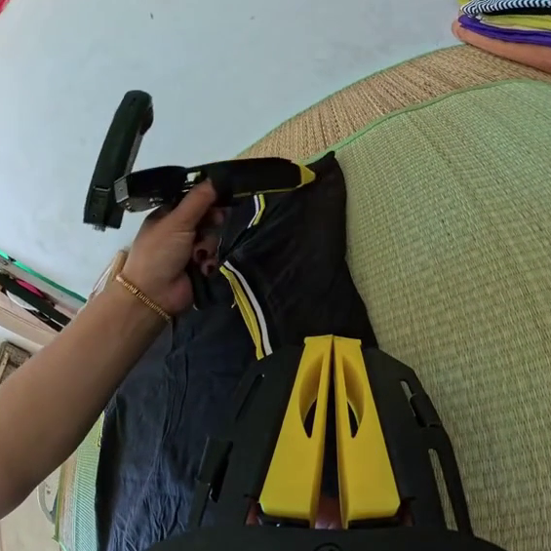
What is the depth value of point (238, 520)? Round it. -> 5 centimeters
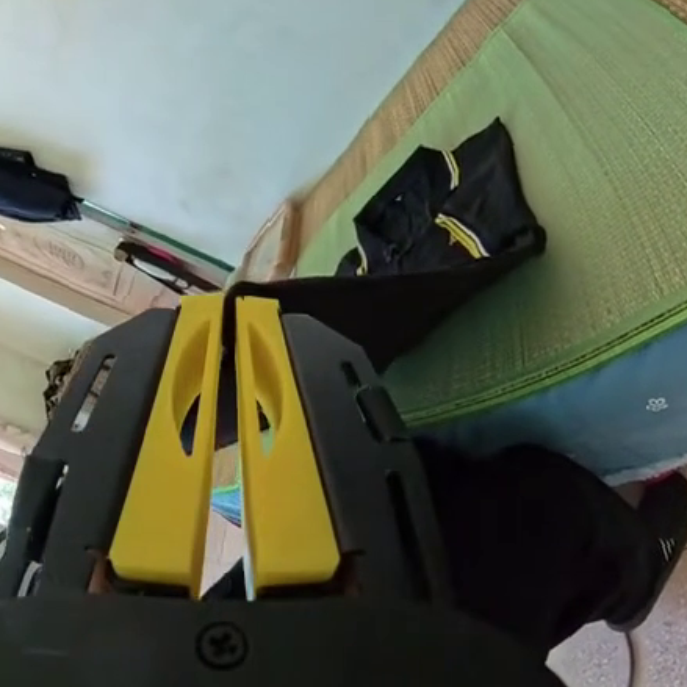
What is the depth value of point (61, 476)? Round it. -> 6 centimeters
